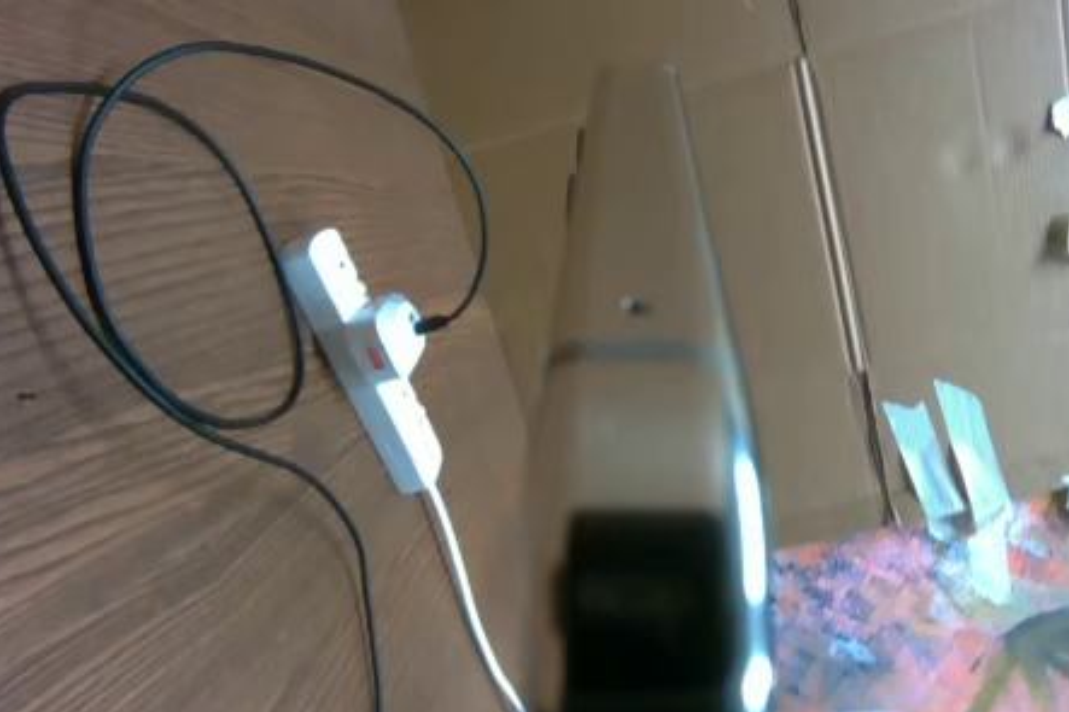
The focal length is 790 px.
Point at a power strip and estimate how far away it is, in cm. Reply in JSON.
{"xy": [372, 346], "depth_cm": 53.2}
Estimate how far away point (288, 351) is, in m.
0.504
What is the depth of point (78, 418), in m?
0.330
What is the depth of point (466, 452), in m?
0.782
